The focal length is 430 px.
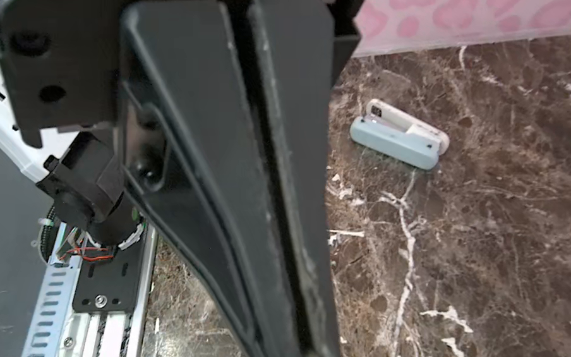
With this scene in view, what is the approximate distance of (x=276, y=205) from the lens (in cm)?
9.4

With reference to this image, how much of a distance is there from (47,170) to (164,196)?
0.951ft

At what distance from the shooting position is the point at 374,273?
0.452 m

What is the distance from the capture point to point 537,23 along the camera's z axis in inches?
27.24

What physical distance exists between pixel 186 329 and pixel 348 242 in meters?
0.195

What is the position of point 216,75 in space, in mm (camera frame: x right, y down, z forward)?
(-15, -20, 89)

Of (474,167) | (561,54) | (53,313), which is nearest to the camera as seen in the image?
(53,313)

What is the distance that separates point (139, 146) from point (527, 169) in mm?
502

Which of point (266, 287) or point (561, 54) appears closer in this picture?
point (266, 287)

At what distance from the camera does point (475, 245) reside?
46.4cm

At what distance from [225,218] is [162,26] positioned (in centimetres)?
3.9

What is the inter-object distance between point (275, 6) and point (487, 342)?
0.405 metres

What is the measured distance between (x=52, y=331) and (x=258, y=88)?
451 millimetres

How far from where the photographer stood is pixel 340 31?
14.0 centimetres

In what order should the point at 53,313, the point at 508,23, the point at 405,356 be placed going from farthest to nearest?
1. the point at 508,23
2. the point at 53,313
3. the point at 405,356

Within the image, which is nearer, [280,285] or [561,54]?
[280,285]

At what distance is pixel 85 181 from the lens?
371 mm

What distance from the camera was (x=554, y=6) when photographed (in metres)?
0.671

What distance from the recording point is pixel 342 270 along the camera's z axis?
0.456 meters

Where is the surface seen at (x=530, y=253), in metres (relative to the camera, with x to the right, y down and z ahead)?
(0.242, 0.072, 0.456)

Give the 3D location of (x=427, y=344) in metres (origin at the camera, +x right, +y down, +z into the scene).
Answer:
(0.130, 0.147, 0.411)

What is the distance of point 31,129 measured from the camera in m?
0.114
